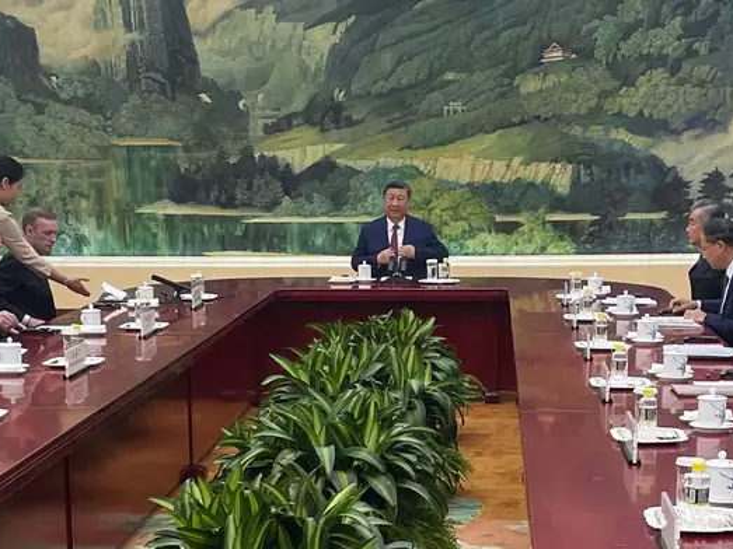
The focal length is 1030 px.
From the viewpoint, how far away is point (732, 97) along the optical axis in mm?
7968

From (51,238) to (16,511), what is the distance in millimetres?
2847

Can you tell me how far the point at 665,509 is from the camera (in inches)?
80.0

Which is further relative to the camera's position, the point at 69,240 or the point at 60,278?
the point at 69,240

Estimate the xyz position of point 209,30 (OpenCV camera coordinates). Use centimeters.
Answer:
(-128, -199, 843)

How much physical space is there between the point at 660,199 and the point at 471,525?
15.4ft

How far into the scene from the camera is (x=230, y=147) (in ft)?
27.7

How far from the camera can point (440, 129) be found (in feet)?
27.2

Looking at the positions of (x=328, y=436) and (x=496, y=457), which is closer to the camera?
(x=328, y=436)

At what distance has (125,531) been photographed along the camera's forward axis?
12.7ft

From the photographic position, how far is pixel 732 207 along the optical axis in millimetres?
8023

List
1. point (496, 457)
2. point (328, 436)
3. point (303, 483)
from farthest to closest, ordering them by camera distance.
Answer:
point (496, 457)
point (328, 436)
point (303, 483)

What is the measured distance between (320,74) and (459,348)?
3107mm

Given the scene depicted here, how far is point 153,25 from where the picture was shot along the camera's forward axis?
8.42m

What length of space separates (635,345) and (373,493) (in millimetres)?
1572

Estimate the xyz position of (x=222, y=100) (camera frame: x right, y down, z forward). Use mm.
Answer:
(-1176, -1422, 8427)

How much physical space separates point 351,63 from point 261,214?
56.5 inches

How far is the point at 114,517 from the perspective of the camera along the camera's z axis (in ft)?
12.3

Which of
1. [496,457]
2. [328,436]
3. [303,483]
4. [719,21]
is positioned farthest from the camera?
[719,21]

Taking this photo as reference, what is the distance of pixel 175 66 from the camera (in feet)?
27.7

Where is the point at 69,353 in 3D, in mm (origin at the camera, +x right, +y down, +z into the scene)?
(-1048, 279, 3655)

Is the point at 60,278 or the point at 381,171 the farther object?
the point at 381,171

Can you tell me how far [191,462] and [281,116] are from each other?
4275mm
